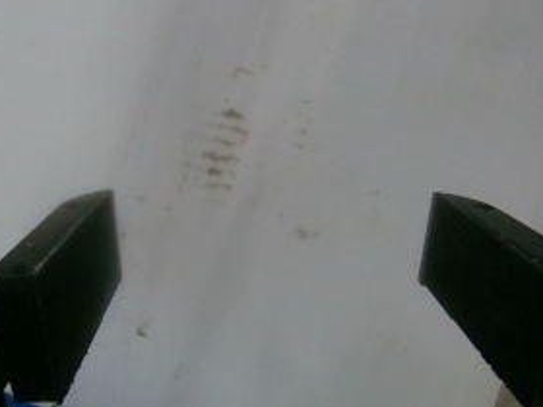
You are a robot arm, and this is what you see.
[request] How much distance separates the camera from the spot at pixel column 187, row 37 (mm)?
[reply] Somewhere near 317 mm.
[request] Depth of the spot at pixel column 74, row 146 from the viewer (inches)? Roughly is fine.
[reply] Close to 12 in.
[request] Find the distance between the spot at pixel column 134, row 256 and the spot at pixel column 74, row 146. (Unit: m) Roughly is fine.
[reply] Roughly 0.10 m.
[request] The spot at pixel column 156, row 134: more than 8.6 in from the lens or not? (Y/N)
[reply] Y
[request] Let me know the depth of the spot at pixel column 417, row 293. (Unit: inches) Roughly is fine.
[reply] It's 12 in away.
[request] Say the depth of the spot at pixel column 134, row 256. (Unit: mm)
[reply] Roughly 315 mm.
